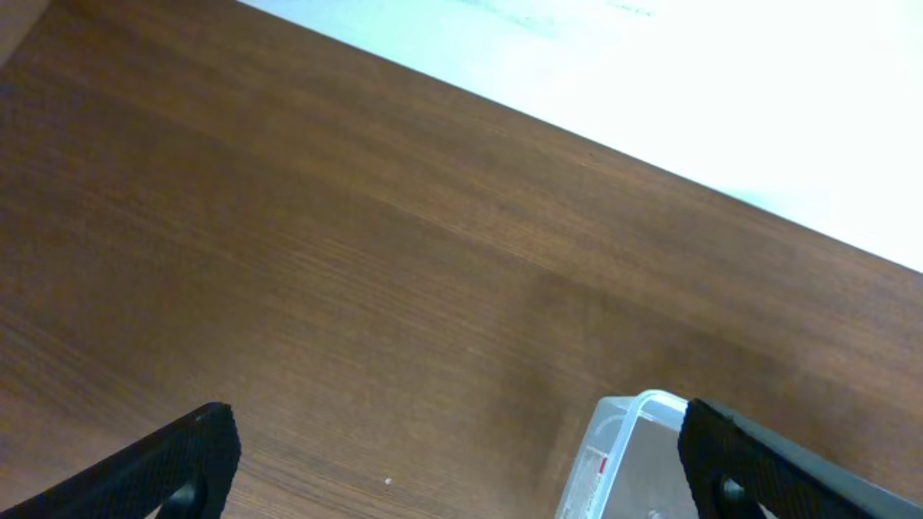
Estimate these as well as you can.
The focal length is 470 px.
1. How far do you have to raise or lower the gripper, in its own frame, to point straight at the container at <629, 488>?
0.301 metres down
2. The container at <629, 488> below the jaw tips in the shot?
yes
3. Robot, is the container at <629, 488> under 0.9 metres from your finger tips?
yes
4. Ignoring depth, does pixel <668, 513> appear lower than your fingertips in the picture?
yes
